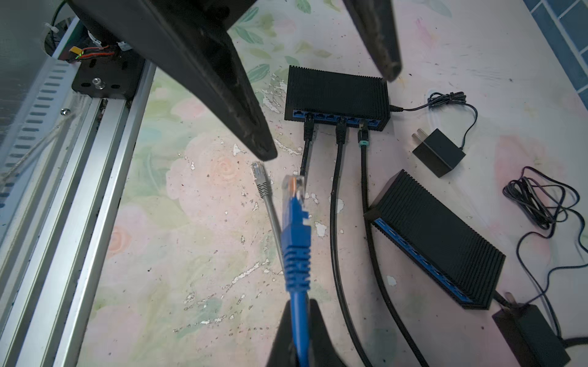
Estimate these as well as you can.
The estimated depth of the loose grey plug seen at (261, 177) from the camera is 24.5 cm.
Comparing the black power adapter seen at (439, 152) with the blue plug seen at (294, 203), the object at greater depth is the black power adapter.
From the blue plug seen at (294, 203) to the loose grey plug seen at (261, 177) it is 16.9 cm.
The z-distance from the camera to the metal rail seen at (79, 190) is 23.3 cm.
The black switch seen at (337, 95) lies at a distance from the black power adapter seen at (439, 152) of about 14.9 cm.
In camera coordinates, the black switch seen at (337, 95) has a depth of 28.0 cm.
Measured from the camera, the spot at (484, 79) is 35.8 cm away.
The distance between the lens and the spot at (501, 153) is 30.9 cm.
